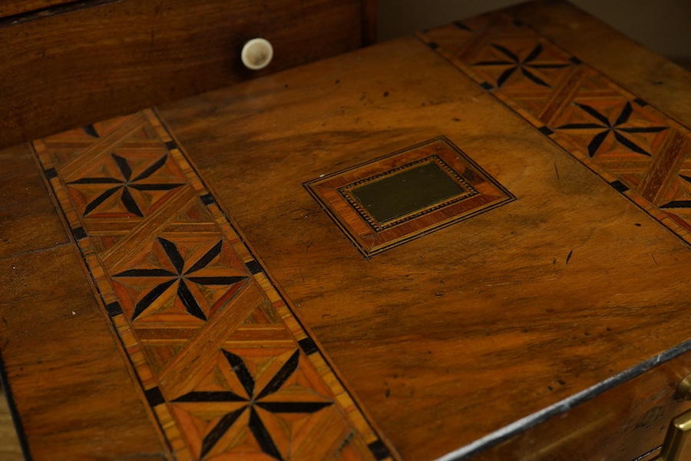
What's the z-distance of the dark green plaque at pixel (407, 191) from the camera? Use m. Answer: ~0.418 metres
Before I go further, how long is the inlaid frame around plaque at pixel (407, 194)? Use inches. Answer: ~2.4 inches
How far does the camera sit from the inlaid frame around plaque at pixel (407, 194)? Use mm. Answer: ~417 millimetres
